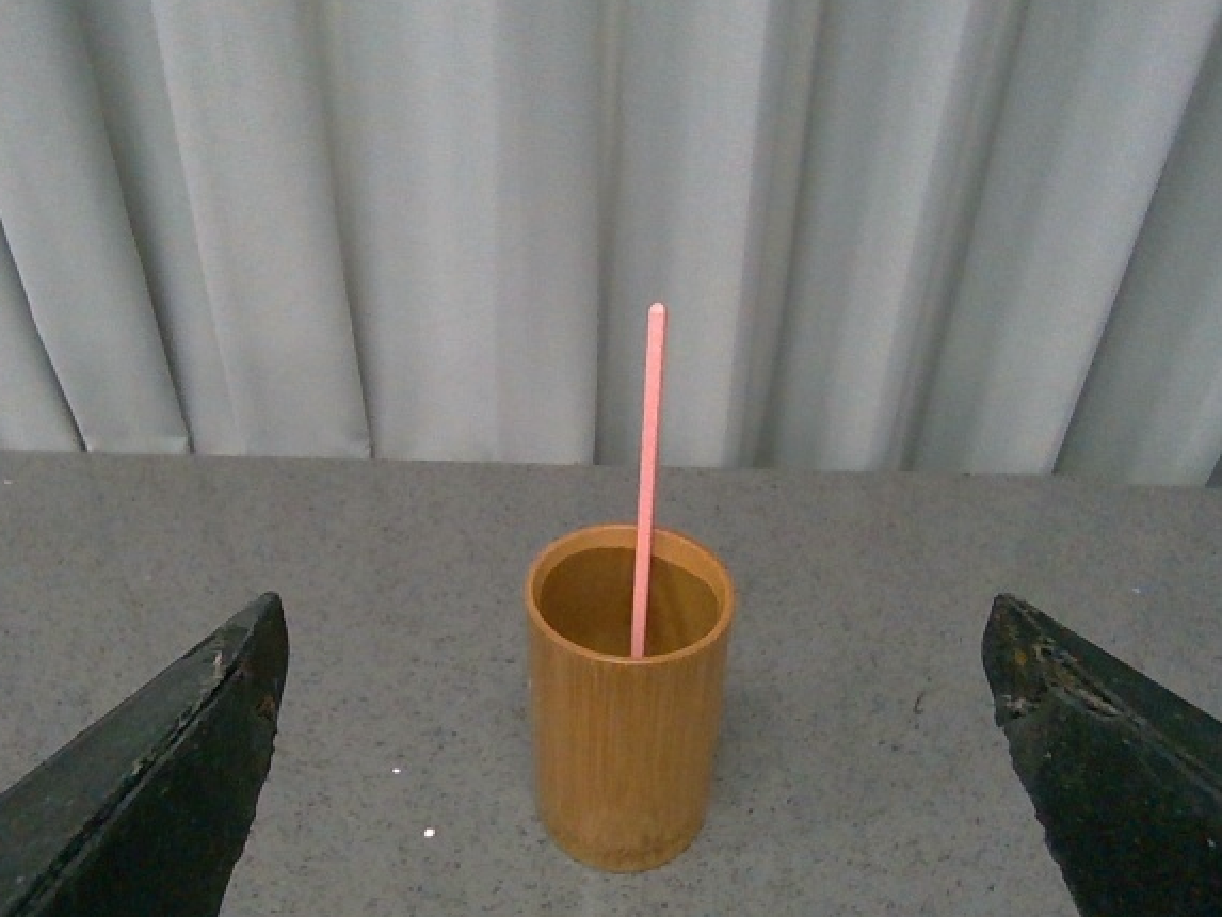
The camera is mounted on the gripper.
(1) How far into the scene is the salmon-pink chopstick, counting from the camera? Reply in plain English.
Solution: From the lens, the salmon-pink chopstick is about 14.2 in away.
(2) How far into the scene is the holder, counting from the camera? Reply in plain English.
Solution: From the lens, the holder is about 12.3 in away.
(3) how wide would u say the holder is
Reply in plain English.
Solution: Edge to edge, the holder spans 3.0 in.
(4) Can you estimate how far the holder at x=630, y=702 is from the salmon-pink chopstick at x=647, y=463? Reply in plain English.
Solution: In the real scene, the salmon-pink chopstick and the holder are separated by 3.9 in, point to point.
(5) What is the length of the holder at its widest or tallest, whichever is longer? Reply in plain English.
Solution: Measured end to end, the holder is approximately 5.8 in.
